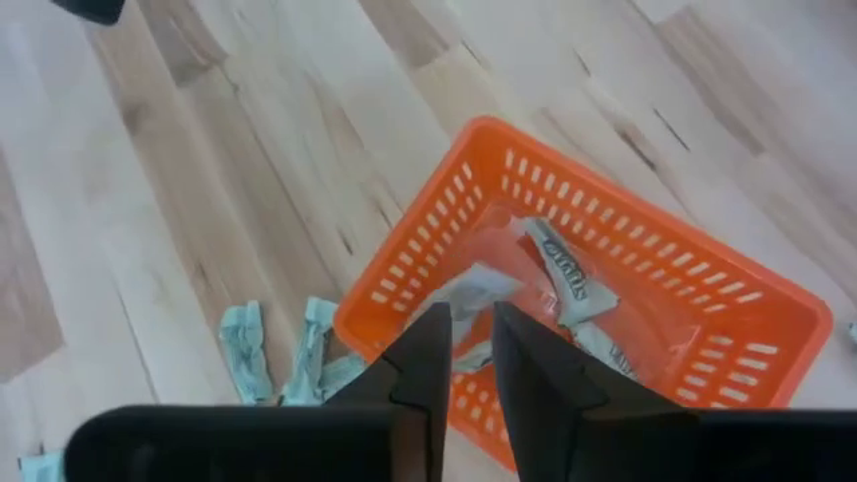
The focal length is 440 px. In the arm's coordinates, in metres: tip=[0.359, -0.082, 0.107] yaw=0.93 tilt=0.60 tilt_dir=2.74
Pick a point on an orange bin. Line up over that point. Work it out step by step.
Orange bin: at (757, 322)
Going straight down, the gripper lands at: (489, 330)
Offset right in the image: about 0.107 m
Offset up in the image: about 0.002 m
Image right, in the arm's axes = (cos(yaw), sin(yaw)) = (cos(0.93), sin(0.93)) = (0.598, 0.802)
Image up, in the arm's axes = (-sin(yaw), cos(yaw)) = (-0.802, 0.598)
Move = offset right * image right + offset up * image up = 0.107 * (0.598, 0.802) + 0.002 * (-0.802, 0.598) = (0.062, 0.087) m
Target = tip + move = (0.359, -0.082) + (0.062, 0.087) = (0.421, 0.005) m
Distance to move = sqrt(0.062^2 + 0.087^2) = 0.107 m
Lined up already (within 0.02 m)? 0.107 >= 0.02, so no
